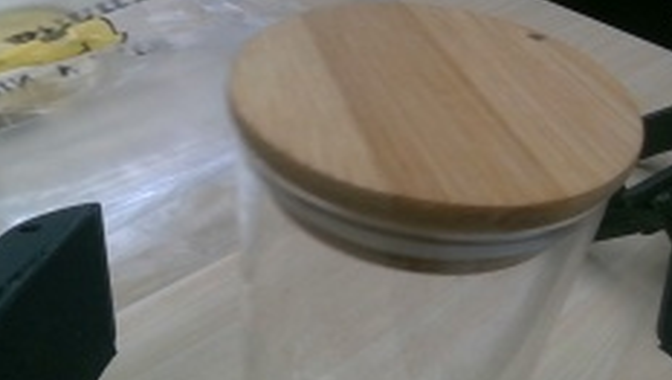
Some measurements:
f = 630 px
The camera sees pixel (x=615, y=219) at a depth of 28.5 cm.
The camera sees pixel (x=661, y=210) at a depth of 26.4 cm.
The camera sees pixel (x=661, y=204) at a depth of 26.6 cm.
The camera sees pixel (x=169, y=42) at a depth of 43.0 cm.
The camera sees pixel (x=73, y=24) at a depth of 39.7 cm.
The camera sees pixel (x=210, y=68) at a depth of 41.2 cm.
